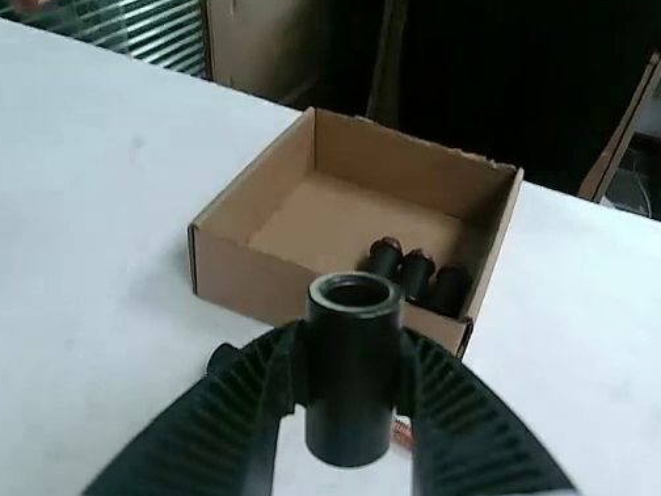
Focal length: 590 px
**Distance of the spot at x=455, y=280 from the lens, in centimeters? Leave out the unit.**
34.0

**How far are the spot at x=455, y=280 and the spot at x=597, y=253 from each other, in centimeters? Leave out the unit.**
12.9

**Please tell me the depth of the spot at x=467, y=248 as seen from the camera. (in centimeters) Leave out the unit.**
39.1

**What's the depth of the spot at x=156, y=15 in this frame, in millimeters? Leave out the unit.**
1033

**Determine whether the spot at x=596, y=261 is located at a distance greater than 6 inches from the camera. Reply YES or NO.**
YES

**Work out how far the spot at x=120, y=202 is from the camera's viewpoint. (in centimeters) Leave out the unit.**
40.0

